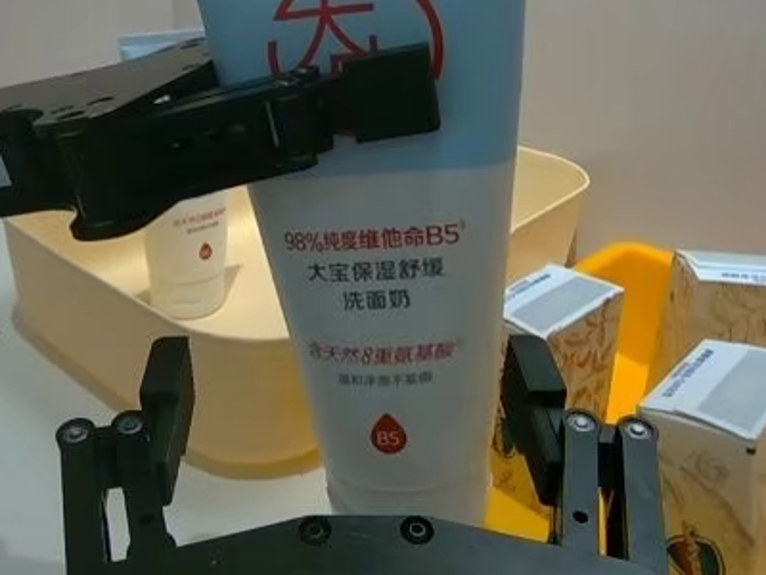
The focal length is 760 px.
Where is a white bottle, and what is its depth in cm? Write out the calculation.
Location: (188, 238)
Edges: (146, 254), (225, 254)
Span in the image = 225 - 146 = 79 px
Real span ~ 4.8 cm
Distance from the camera = focal length * real span / span in the image = 760 * 4.8 / 79 = 46.2 cm
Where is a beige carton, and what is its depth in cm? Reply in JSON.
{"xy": [728, 413], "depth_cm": 23.1}
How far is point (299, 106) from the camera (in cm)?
15.1
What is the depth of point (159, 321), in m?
0.335
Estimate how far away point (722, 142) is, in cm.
46.4
